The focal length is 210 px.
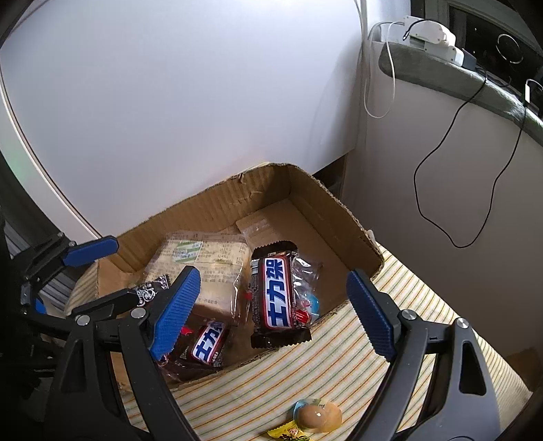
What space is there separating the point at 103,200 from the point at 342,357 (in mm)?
345

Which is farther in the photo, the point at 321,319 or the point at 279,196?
the point at 279,196

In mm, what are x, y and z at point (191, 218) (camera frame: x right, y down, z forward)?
(-91, -1, 232)

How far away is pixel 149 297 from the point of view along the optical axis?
0.497ft

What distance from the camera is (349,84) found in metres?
0.372

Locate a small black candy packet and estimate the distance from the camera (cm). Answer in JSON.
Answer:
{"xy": [149, 288], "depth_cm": 15.7}

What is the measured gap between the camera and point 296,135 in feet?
1.275

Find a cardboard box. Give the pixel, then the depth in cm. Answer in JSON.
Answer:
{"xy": [219, 209], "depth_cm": 24.2}

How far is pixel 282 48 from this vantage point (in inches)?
9.85

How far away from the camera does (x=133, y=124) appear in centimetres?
20.3

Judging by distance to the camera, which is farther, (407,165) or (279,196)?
(407,165)

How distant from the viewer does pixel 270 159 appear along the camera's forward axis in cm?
38.7

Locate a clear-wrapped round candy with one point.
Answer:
[318,413]

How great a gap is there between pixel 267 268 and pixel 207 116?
0.230 m

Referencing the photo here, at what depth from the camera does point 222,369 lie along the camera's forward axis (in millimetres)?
122

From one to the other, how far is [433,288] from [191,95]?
0.717 metres

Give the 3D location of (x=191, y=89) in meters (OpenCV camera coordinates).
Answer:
(-0.104, -0.169, 0.222)

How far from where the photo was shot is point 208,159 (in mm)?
309

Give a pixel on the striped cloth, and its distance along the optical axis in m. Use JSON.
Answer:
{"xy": [339, 367], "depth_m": 0.152}

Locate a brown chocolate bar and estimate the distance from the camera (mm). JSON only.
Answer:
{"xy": [275, 295], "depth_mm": 133}

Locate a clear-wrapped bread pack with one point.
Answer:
(208, 257)

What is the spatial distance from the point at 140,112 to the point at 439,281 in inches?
28.99

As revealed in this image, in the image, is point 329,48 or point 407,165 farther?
point 407,165
